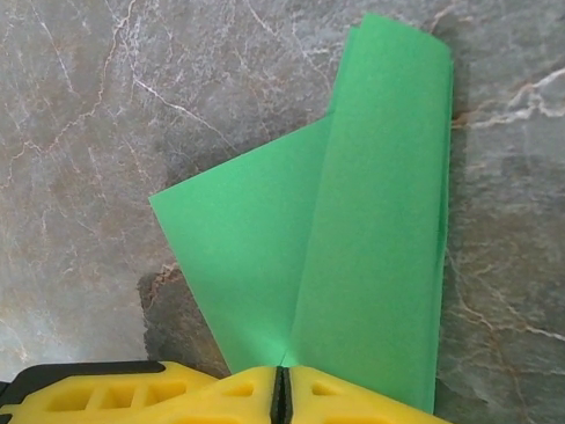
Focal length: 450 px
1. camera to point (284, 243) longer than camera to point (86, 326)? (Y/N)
N.
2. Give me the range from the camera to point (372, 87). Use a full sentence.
From the lens, point (372, 87) is about 2.9 in away.
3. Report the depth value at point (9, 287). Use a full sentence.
Point (9, 287) lies at roughly 8.0 in from the camera.
